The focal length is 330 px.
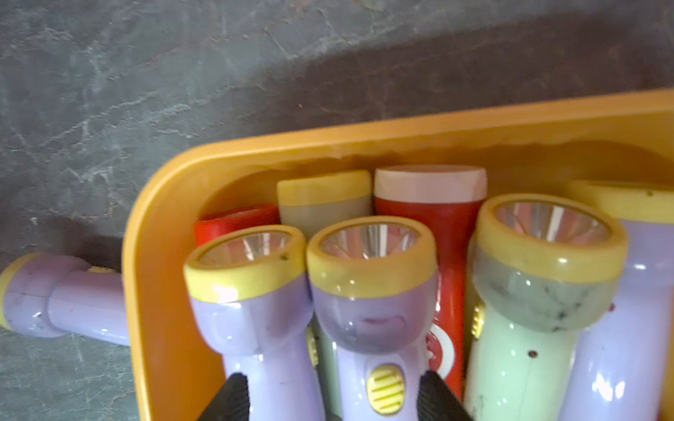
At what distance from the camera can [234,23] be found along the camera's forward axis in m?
0.189

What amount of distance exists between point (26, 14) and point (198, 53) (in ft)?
0.426

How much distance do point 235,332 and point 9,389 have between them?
27.0 cm

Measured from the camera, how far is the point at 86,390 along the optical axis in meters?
0.234

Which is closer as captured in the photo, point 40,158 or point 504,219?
point 504,219

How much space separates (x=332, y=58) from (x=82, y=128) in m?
0.170

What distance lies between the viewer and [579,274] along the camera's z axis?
0.341 feet

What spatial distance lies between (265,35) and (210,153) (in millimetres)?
93

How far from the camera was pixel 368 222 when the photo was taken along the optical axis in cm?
12.7

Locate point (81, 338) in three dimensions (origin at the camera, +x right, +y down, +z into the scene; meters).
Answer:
(-0.180, 0.084, 0.231)

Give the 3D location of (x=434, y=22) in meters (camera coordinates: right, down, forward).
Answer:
(0.049, -0.089, 0.170)

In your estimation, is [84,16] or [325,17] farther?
[84,16]

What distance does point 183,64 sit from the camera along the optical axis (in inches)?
7.76

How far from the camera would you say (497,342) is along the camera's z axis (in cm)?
12.9

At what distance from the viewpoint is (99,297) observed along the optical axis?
0.182 m

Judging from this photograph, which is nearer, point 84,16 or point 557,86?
point 557,86

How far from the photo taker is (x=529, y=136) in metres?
0.118
